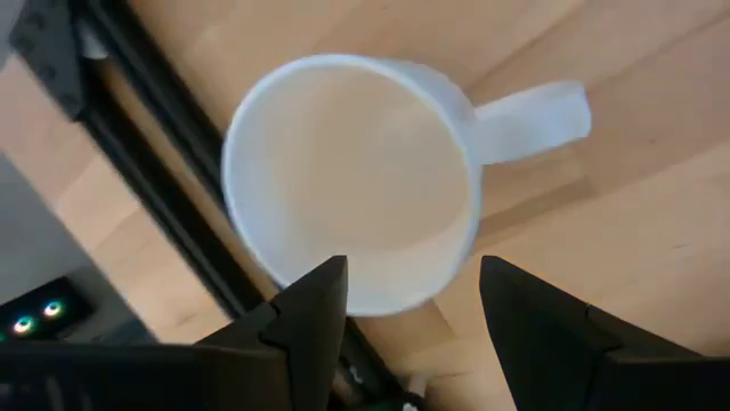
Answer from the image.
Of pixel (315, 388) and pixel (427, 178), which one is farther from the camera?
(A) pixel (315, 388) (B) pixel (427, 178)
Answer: B
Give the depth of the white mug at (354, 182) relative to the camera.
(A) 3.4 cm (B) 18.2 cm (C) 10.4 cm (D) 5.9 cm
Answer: B
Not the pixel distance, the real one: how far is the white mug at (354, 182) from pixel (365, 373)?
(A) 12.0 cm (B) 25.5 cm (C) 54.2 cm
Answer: A
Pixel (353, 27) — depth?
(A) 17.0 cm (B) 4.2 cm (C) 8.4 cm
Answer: A
